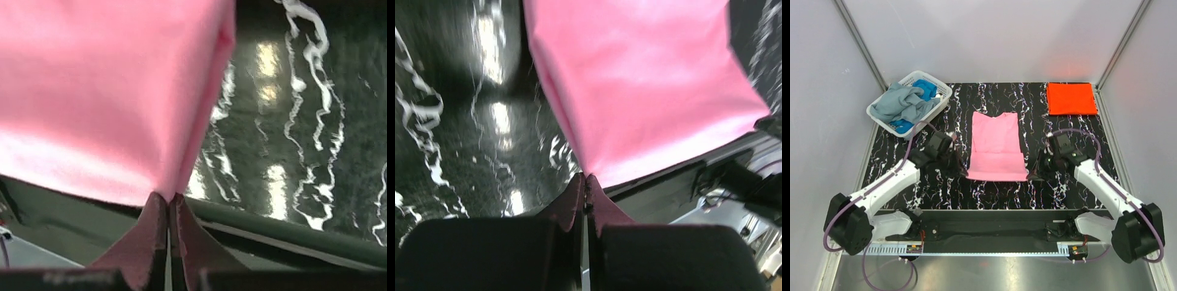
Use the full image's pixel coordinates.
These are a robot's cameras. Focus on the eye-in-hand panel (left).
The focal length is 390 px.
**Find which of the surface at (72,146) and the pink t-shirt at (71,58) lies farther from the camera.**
the pink t-shirt at (71,58)

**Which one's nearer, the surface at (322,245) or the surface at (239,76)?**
the surface at (239,76)

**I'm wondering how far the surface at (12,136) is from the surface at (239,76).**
12.5 centimeters

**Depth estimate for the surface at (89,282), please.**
3.3 centimeters

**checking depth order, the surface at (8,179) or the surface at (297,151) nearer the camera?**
the surface at (297,151)

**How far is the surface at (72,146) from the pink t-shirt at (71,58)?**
6.0 centimeters

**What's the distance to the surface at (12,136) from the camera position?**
18.9 centimeters

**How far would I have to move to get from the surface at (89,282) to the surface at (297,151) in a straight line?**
20.5 centimeters

